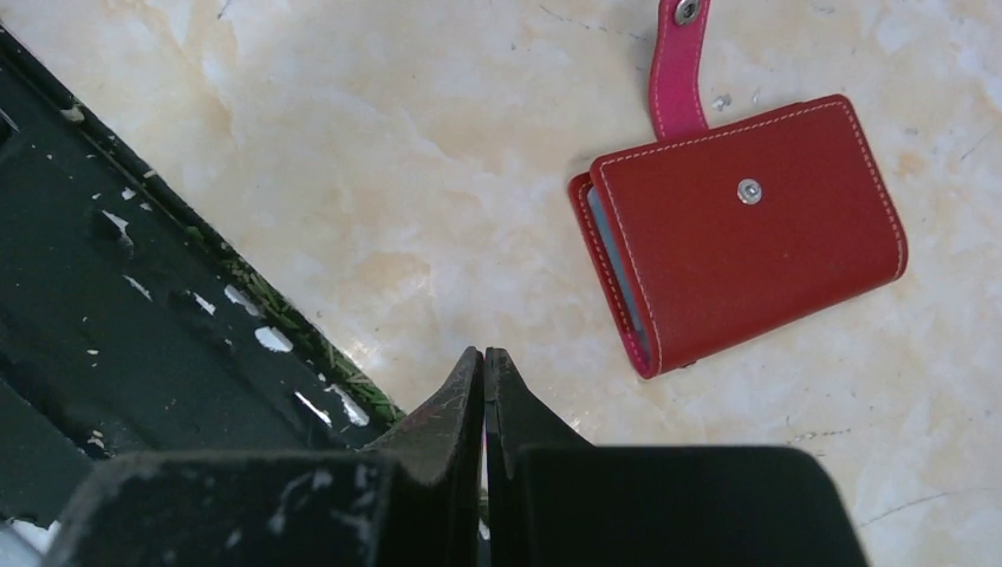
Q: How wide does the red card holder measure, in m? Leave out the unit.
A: 0.072
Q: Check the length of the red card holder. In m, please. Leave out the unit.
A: 0.107
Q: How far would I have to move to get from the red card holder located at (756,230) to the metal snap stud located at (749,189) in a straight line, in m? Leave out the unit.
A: 0.014
